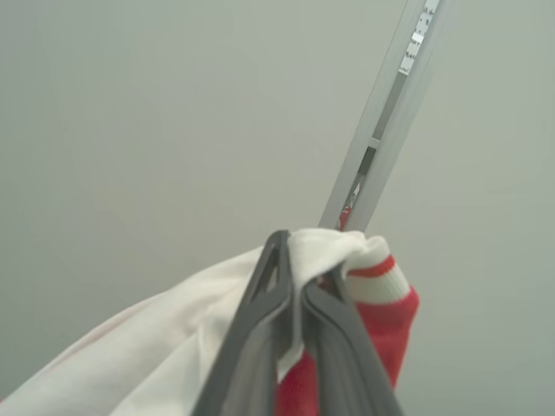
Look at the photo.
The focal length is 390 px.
By my estimate, point (52, 112) is 0.570m from the camera.
The distance from the camera to point (468, 8) is 0.626m.
Point (149, 229) sits deeper in the scene than point (86, 27), by 0.092m.
